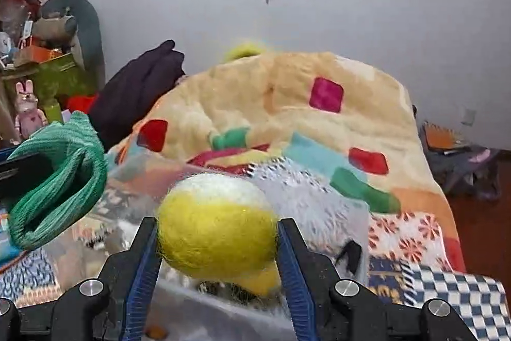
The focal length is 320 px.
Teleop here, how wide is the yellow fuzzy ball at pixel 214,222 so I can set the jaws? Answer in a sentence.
The breadth of the yellow fuzzy ball at pixel 214,222 is about 44 millimeters.
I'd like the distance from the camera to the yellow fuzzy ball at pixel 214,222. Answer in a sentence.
Seen from the camera, the yellow fuzzy ball at pixel 214,222 lies at a depth of 101 millimeters.
